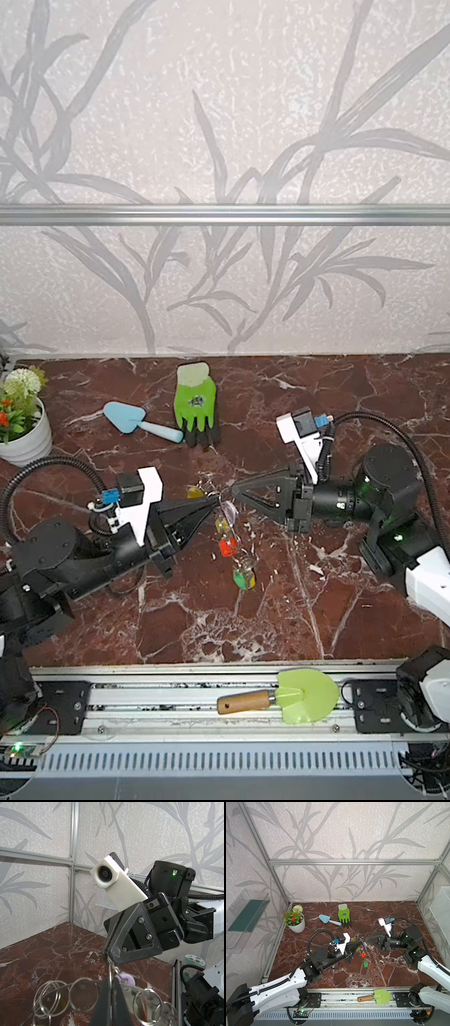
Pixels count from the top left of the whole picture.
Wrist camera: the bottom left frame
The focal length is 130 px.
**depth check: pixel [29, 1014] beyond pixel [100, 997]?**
Yes

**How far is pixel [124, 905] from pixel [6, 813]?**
That's roughly 24.6 in.

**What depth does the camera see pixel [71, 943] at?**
26.1 in from the camera.

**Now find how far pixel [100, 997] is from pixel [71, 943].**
roughly 25.0 in

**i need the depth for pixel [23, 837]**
Roughly 21.7 in.

